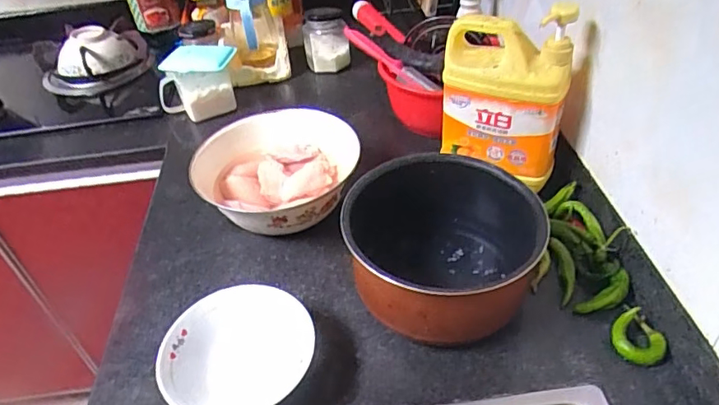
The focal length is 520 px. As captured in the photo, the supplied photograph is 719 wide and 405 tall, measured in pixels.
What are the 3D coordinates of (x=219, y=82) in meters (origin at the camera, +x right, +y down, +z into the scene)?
(-0.232, -0.198, 0.866)

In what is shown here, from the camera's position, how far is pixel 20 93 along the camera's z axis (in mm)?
1176

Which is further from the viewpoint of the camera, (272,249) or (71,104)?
(71,104)

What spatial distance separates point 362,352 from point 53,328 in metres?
0.837

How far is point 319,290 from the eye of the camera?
615 millimetres

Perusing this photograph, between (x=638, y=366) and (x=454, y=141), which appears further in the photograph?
(x=454, y=141)

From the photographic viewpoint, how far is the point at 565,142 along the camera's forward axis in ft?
2.125

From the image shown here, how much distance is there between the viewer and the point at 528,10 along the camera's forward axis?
0.783 m

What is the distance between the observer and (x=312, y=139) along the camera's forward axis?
0.738 meters

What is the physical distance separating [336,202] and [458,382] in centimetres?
26.3

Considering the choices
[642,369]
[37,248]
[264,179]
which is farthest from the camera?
[37,248]

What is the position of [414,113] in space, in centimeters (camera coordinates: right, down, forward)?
(8.1, -13.3, 77.9)

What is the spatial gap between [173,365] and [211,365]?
0.117 ft

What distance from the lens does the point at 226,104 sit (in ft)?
2.899

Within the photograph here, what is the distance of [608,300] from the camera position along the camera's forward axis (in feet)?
1.800

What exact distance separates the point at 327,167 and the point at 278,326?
0.246m

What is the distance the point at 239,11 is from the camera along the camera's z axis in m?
0.933

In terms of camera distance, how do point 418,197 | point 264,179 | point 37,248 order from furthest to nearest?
1. point 37,248
2. point 264,179
3. point 418,197

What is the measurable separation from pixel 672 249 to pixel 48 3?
1.299 m

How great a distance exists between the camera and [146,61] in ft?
3.351

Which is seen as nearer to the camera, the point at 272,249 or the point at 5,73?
the point at 272,249

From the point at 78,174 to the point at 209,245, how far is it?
14.84 inches

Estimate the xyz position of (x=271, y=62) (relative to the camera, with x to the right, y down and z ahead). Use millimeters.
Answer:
(-166, -264, 984)
